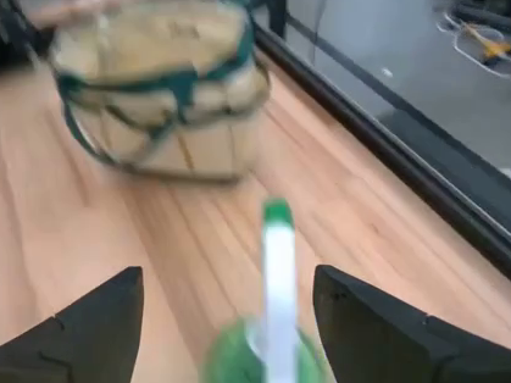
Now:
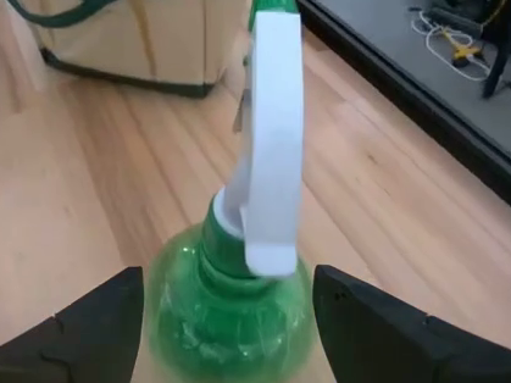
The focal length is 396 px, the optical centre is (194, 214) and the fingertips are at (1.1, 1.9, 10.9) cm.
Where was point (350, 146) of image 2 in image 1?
[360, 222]
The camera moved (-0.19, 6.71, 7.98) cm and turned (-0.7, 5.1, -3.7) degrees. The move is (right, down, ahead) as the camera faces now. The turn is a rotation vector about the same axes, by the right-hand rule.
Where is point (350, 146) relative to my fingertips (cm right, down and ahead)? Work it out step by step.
Match in image 1: (360, 222)
Lens distortion: small
Without the rotation = (360, 222) rotated by (0.7, -5.1, 3.7) degrees = (319, 226)
Disparity in y = 226 - 146 = 80 px
Pixels from centre = 226 - 214 = 12 px
Depth = (focal length · move down - pixels from centre · move ahead) / disparity = (396 · 6.71 - 12 · 7.98) / 80 = (2657.16 - 95.76) / 80 = 2561.4 / 80 = 32.0 cm
Right of the camera = (x - centre x) · depth / focal length = (350 - 194) · 32.0 / 396 = 12.6 cm
Down from the camera = (y - centre y) · depth / focal length = (146 - 214) · 32.0 / 396 = -5.5 cm
Offset = (right, down, depth) - fingertips = (12.6, -5.5, 32.0) - (1.1, 1.9, 10.9) = (11.5, -7.4, 21.1) cm
Between the fingers? no
